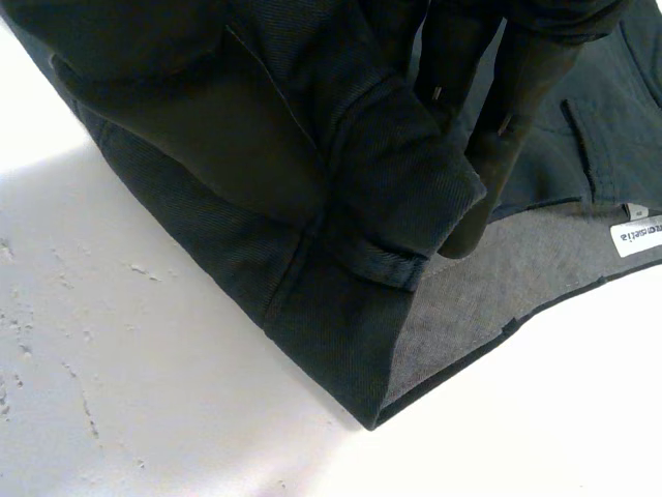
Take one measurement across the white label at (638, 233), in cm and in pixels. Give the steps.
Real span ≈ 1.7 cm
Opposite edges: (635, 220), (642, 250)
Apparent span = sqrt((642 - 635)^2 + (250 - 220)^2) = 31 px
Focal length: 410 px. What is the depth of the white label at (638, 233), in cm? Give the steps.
Depth = focal length * real span / apparent span = 410 * 1.7 / 31 = 22.5 cm
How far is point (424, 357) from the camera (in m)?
0.141
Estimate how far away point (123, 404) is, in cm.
10.0
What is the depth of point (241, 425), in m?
0.109
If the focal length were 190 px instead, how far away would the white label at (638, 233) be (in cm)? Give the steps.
Depth = focal length * real span / apparent span = 190 * 1.7 / 31 = 10.4 cm
